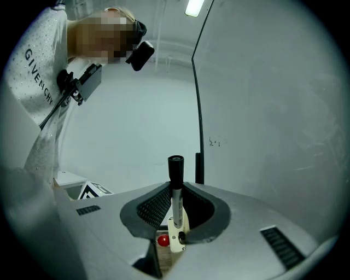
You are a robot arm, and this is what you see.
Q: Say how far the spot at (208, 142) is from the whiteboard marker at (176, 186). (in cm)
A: approx. 17.2 cm
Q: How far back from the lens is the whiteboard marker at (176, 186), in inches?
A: approx. 3.9 in
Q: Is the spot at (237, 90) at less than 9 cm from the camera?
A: no
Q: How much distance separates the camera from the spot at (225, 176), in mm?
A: approx. 150 mm
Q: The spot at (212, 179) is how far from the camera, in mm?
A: approx. 193 mm
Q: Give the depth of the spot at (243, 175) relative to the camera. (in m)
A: approx. 0.108 m
